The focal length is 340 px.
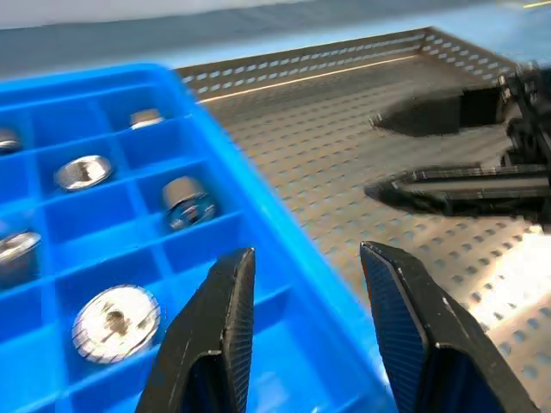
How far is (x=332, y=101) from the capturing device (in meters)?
0.453

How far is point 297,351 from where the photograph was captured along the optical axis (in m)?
0.183

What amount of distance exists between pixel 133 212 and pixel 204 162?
0.059 meters

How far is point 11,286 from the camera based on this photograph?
0.605 feet

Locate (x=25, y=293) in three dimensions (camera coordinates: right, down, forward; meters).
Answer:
(-0.120, 0.041, 0.160)

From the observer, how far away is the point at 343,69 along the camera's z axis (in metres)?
0.525

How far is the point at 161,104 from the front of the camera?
28.2 cm

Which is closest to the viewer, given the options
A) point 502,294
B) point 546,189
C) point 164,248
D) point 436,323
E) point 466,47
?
point 436,323

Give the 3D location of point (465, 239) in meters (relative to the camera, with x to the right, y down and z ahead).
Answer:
(0.166, 0.027, 0.295)

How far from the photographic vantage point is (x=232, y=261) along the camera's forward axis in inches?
3.57

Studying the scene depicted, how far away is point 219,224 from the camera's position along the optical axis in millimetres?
196

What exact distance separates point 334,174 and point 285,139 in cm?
7.6

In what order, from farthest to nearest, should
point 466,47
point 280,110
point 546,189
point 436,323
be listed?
point 466,47, point 280,110, point 546,189, point 436,323

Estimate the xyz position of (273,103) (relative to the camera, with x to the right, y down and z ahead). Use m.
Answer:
(-0.003, -0.136, 0.436)

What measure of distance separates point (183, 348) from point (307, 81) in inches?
18.58

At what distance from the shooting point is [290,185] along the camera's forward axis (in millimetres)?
328

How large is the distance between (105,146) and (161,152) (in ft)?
0.134

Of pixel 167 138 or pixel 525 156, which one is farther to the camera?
pixel 167 138

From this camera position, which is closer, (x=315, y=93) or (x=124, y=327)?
(x=124, y=327)

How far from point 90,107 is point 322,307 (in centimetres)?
23.7

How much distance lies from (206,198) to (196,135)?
48mm

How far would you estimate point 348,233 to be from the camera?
0.286 metres
